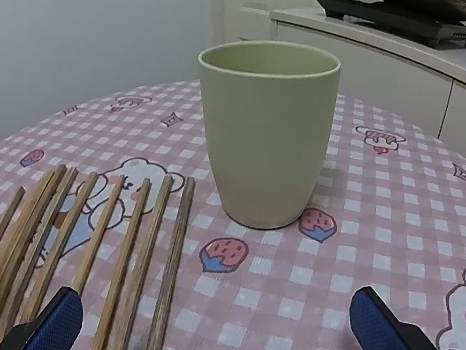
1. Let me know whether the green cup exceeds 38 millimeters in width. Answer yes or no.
Yes.
